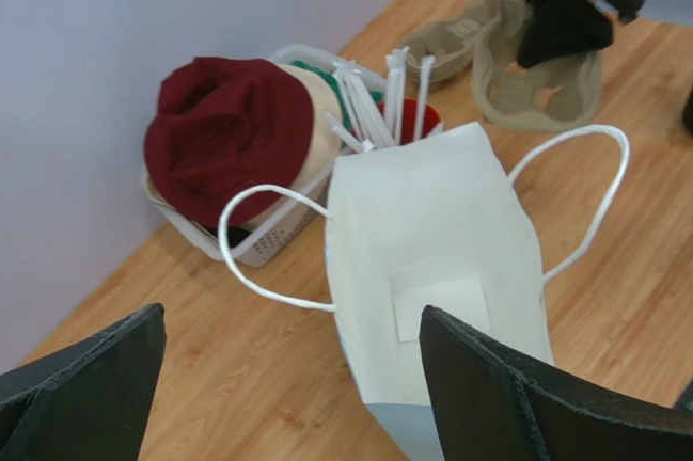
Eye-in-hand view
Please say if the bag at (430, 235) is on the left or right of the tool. right
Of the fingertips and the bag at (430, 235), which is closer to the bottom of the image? the fingertips
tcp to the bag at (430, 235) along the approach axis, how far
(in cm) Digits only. 25.3
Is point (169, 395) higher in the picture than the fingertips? no
